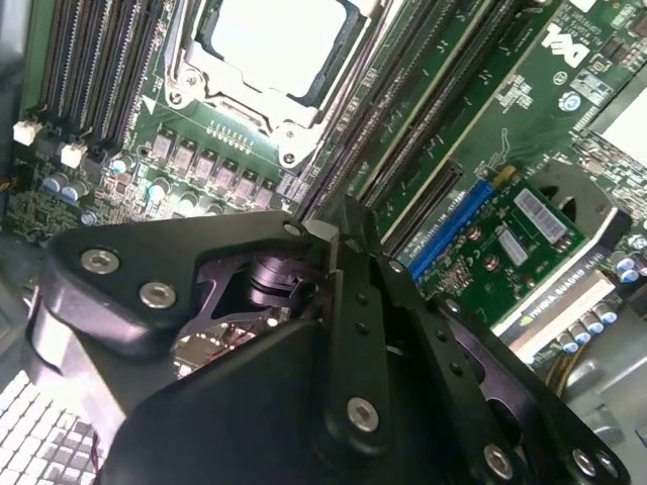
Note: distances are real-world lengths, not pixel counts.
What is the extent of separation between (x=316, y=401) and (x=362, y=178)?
13.7 cm

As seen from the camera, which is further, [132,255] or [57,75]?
[57,75]

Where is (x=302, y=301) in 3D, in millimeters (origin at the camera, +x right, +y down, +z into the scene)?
(-6, 18, 119)

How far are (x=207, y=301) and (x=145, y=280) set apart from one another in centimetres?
2.6

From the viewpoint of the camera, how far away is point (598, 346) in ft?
0.76

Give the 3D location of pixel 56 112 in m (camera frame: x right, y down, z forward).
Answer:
(-0.119, -0.057, 0.177)

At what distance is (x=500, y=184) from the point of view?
0.18m

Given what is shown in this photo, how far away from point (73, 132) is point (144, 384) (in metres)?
0.15

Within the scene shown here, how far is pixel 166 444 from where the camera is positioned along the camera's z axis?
0.05 m

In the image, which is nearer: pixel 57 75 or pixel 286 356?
pixel 286 356

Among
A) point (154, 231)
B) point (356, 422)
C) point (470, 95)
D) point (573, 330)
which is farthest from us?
point (573, 330)

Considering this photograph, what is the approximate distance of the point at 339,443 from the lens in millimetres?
60

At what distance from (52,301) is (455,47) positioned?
15.4cm

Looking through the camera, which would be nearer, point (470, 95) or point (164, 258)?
point (164, 258)

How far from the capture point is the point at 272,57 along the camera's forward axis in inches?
6.26

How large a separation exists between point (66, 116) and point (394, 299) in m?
0.17

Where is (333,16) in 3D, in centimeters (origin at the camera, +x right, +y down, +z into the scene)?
(0.4, -8.5, 15.1)

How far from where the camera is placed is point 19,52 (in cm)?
16.8

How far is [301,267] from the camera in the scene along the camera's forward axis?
4.61 inches

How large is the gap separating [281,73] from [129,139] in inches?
3.16

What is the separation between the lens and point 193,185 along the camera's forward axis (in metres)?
0.20

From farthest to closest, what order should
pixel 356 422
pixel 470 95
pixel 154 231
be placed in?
pixel 470 95 > pixel 154 231 > pixel 356 422

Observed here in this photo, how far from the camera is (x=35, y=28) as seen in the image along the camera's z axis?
0.532ft
